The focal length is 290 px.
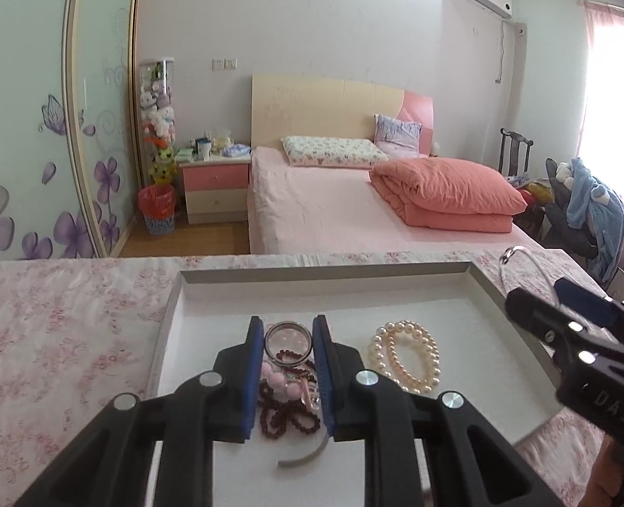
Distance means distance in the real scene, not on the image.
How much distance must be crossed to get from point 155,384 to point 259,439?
0.078 metres

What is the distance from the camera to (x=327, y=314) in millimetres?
263

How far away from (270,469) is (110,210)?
176.7cm

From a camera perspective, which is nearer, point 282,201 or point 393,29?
point 282,201

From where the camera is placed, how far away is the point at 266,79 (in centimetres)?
172.5

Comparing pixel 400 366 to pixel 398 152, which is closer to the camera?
pixel 400 366

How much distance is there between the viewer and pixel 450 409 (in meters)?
0.063

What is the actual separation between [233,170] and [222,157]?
118mm

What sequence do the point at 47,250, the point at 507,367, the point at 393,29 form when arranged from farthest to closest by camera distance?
the point at 393,29, the point at 47,250, the point at 507,367

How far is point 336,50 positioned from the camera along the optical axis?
1.744 meters

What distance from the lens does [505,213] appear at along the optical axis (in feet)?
3.765

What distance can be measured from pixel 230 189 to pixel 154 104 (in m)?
0.815

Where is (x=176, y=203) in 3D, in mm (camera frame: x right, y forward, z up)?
(-971, 1872, 366)

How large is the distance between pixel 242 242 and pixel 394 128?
141.2 centimetres

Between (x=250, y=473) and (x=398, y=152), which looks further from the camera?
(x=398, y=152)

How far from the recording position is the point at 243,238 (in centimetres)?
177.3

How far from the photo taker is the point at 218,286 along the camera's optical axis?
0.256 meters

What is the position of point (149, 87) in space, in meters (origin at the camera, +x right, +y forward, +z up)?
(-1.045, 1.421, 1.114)

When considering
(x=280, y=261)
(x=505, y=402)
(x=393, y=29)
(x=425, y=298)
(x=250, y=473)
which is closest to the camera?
(x=250, y=473)

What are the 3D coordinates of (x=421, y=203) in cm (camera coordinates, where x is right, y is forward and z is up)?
(44.6, 108.2, 19.9)

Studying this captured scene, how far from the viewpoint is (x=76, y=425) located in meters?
0.125

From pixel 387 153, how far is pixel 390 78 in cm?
70.7

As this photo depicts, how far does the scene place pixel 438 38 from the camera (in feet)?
5.822
